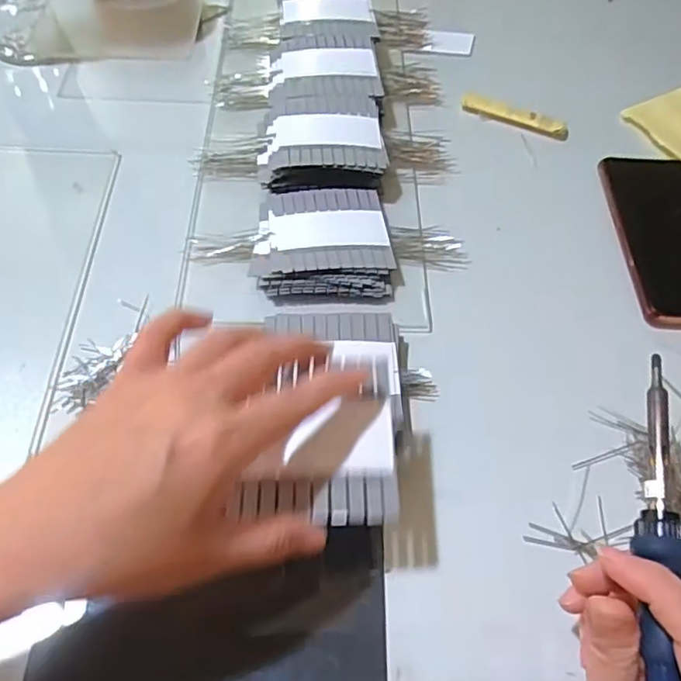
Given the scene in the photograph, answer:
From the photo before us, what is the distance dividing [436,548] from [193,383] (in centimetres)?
16.9

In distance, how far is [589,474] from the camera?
0.355m

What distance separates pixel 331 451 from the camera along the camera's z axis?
28.7cm

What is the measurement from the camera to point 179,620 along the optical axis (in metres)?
0.343

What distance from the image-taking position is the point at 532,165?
498 millimetres

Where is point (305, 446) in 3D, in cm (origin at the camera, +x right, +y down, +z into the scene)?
(-1.7, 5.1, 28.9)

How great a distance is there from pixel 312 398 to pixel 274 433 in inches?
0.96

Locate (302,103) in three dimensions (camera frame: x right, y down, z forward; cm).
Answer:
(-3.0, -18.7, 47.5)

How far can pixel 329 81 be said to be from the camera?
49.3 cm

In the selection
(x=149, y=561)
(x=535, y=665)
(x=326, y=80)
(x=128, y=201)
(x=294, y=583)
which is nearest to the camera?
(x=149, y=561)

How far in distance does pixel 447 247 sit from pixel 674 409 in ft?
0.603

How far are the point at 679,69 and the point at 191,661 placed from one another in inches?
26.25

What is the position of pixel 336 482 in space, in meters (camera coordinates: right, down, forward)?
(-0.002, 0.066, 0.280)

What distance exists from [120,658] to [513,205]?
404mm

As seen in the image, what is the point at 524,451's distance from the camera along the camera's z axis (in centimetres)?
36.5

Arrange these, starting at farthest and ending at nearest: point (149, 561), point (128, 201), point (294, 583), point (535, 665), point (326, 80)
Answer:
1. point (326, 80)
2. point (128, 201)
3. point (294, 583)
4. point (535, 665)
5. point (149, 561)

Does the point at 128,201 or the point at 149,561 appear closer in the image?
the point at 149,561

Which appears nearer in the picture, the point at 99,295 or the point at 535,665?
the point at 535,665

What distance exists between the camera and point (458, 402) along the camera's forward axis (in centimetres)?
37.9

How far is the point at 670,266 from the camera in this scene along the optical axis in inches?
17.14

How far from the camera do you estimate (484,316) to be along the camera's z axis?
0.417m

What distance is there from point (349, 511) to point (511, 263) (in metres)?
0.246
